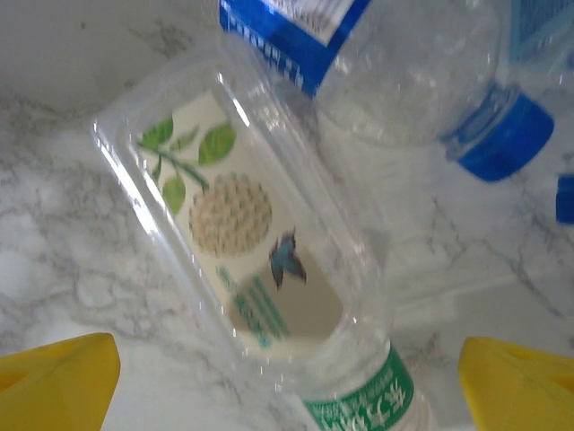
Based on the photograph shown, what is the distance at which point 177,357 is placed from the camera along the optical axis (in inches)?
6.32

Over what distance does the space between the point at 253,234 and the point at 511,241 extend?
4.71 inches

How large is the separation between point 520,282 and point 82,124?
0.680ft

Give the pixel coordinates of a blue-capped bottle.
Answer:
(421, 81)

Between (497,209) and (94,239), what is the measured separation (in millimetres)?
180

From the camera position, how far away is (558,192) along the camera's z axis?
12.8 cm

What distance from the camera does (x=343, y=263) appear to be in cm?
10.7

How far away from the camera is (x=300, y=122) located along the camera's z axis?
155 mm

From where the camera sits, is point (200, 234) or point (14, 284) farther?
point (14, 284)

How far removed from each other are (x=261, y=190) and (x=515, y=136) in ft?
0.281

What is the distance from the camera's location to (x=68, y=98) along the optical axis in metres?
0.160

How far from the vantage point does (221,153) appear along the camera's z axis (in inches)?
3.77

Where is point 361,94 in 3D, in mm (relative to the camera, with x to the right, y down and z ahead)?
(24, -40, 114)

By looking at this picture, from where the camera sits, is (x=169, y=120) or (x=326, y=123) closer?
(x=169, y=120)

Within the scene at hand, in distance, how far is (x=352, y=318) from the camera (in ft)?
0.343

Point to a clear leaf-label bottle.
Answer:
(260, 260)

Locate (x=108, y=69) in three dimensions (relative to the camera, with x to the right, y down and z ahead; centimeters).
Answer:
(-8.1, -6.7, 15.9)

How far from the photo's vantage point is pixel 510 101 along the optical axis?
115 mm

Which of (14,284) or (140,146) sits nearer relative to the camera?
(140,146)
